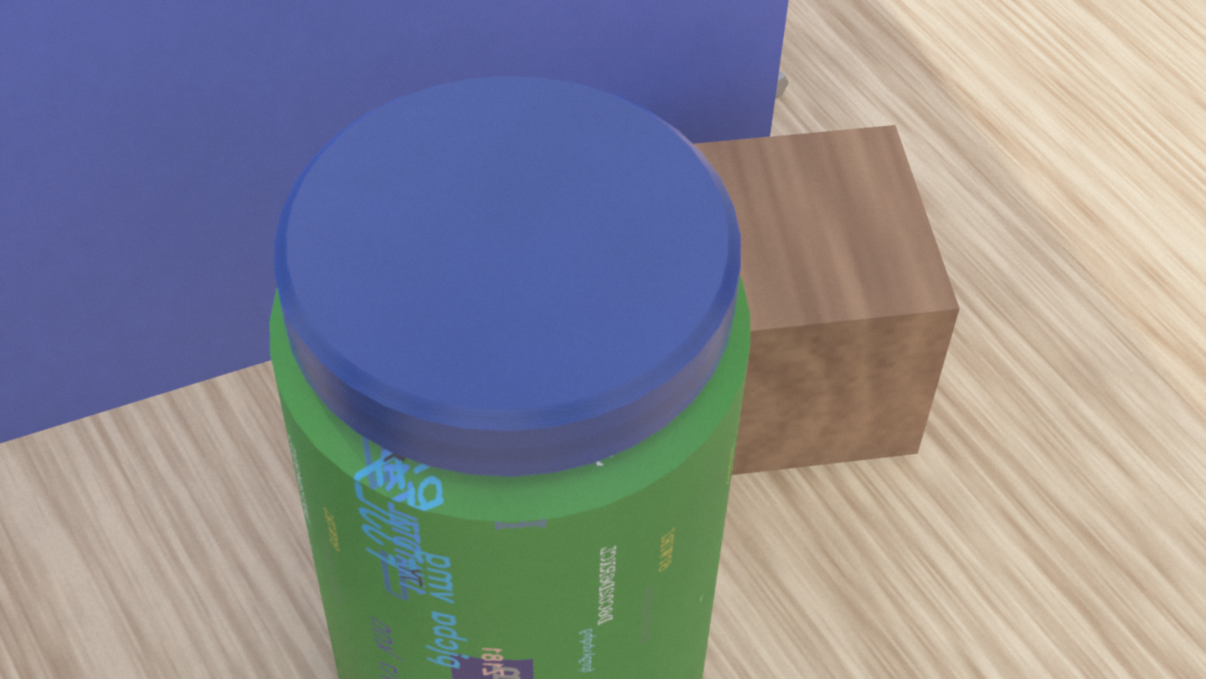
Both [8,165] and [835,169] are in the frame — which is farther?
[835,169]

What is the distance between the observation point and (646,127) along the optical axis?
0.872 feet

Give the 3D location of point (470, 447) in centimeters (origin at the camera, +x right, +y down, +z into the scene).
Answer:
(-1.8, 1.5, 23.7)

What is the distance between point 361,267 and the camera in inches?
9.76

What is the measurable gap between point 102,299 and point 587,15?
122 millimetres

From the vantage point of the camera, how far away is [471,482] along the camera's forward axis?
0.806 feet

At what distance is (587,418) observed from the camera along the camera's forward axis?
0.235 meters

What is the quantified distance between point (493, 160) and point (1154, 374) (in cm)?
22.6

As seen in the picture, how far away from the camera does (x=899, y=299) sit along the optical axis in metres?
0.370

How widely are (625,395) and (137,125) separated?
158 mm

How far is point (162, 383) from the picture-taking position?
41.5cm

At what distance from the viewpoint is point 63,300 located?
38.1 cm

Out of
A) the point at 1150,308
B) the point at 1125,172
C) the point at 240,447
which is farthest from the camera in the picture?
the point at 1125,172

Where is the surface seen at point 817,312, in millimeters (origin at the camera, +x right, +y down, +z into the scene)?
(44, -6, 367)

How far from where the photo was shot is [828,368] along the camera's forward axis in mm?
379

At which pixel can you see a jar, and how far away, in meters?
(512, 383), 0.236 meters

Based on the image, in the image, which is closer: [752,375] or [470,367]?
[470,367]

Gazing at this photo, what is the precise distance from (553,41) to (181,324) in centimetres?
10.7
